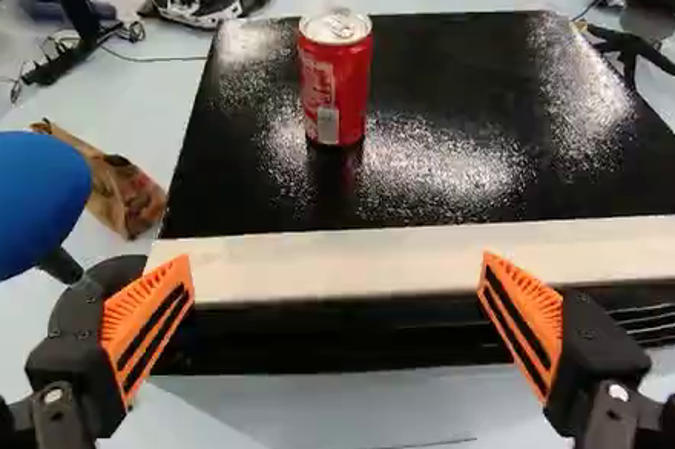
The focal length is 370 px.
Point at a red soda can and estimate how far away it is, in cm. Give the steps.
Position in the image: (336, 75)
Edges: (335, 9), (335, 146)
Apparent span = 146 - 9 = 137 px
Actual span ≈ 11.0 cm
Depth = focal length * actual span / apparent span = 370 * 11.0 / 137 = 29.7 cm
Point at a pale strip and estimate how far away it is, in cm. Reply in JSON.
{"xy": [441, 259], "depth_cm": 26.0}
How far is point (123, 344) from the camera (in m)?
0.125
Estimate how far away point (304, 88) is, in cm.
29.9
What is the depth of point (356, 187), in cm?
30.2
